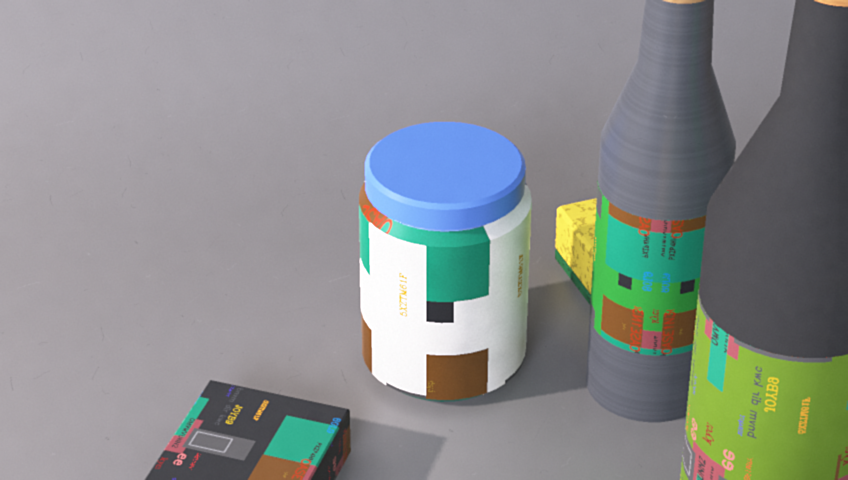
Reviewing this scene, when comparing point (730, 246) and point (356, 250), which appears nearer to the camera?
point (730, 246)

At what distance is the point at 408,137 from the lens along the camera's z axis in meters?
0.93

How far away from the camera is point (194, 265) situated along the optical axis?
103.9 cm

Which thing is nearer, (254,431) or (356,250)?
(254,431)

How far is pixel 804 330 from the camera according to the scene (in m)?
0.73

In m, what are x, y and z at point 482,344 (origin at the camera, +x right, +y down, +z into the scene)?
(0.027, 0.049, 0.925)

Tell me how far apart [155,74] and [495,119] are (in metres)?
0.21

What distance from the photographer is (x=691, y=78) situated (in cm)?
84.6

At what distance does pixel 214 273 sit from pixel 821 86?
1.400 ft

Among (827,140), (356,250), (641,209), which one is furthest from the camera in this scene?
(356,250)

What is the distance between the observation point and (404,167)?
90.6 cm

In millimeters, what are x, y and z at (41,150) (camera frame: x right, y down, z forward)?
(-218, -51, 1132)

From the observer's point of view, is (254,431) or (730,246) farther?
(254,431)

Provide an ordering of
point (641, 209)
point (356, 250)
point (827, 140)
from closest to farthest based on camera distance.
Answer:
1. point (827, 140)
2. point (641, 209)
3. point (356, 250)

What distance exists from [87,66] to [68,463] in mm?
368

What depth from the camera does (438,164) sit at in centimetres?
90.8

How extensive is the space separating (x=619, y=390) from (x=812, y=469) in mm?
177

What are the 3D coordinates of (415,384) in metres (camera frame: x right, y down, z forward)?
(-0.004, 0.068, 0.937)

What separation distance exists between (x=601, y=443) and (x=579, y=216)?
143 mm

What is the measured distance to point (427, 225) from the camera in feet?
2.91

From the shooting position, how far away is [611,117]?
2.868 feet

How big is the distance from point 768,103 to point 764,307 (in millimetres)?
468

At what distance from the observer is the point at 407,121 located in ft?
3.80
